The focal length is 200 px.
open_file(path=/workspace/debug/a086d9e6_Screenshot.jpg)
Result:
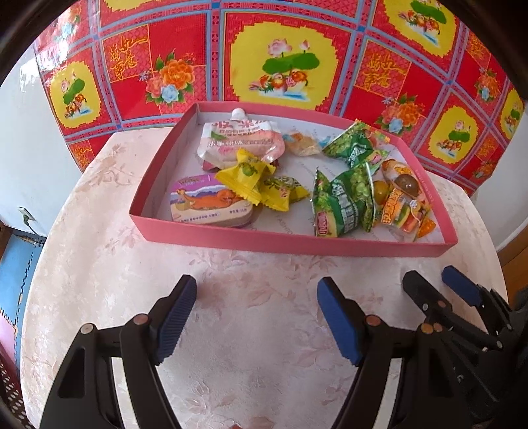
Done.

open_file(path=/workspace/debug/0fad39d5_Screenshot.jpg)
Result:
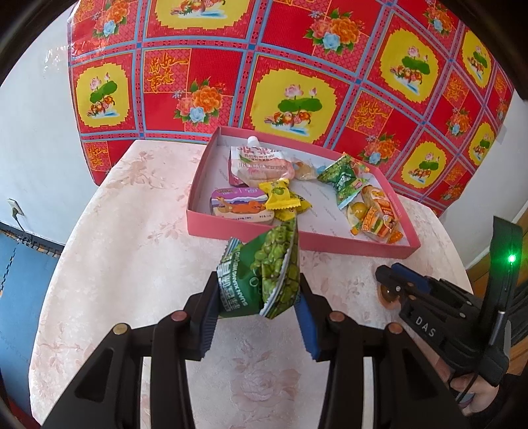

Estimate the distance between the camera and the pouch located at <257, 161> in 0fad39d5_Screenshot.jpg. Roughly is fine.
21 centimetres.
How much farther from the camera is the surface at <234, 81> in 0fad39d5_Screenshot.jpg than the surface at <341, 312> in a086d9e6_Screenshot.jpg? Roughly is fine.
13 centimetres.
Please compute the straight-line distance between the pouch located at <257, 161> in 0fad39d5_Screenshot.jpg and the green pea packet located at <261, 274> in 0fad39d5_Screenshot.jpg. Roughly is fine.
15 centimetres.
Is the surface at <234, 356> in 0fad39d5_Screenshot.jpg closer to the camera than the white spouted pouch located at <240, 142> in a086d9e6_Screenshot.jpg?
Yes.
